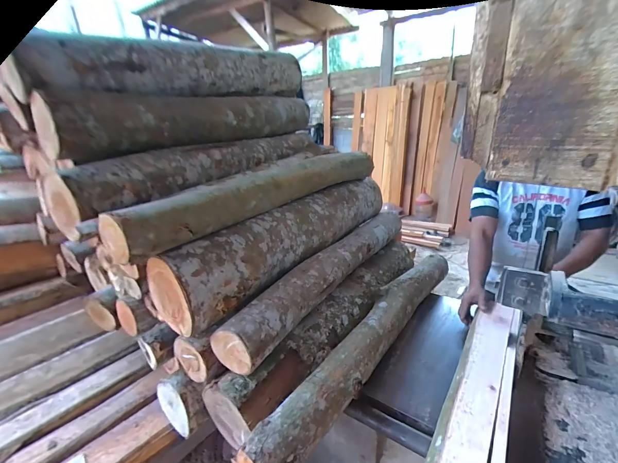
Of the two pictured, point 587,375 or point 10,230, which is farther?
point 10,230

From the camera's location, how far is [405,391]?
2.895 ft

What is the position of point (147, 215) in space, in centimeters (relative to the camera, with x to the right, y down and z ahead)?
(-35.7, -3.5, 67.0)

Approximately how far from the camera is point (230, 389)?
74.8 centimetres

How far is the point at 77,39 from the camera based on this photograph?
772 mm

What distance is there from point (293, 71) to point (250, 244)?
3.265 feet

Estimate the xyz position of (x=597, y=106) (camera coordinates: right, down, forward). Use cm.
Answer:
(29.8, -12.9, 31.4)

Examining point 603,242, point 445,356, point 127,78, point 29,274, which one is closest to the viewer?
point 127,78

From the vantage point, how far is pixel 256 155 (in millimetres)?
1240

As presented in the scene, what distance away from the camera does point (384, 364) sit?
3.215 feet

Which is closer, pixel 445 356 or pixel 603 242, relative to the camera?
pixel 445 356

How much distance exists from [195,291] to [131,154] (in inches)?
17.42

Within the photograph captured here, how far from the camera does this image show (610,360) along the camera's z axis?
94.1 cm

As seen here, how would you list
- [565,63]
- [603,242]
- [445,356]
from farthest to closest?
[603,242], [445,356], [565,63]

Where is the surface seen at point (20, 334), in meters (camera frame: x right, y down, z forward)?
(-1.145, 0.410, 1.205)

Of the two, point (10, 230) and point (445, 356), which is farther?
point (10, 230)

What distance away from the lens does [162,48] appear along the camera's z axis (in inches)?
37.09

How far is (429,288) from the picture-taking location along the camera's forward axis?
48.54 inches

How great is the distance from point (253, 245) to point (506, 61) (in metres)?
0.698

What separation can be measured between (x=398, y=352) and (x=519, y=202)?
795mm

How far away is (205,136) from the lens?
1053mm

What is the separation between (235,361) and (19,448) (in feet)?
2.257

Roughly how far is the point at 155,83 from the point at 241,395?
0.955 meters
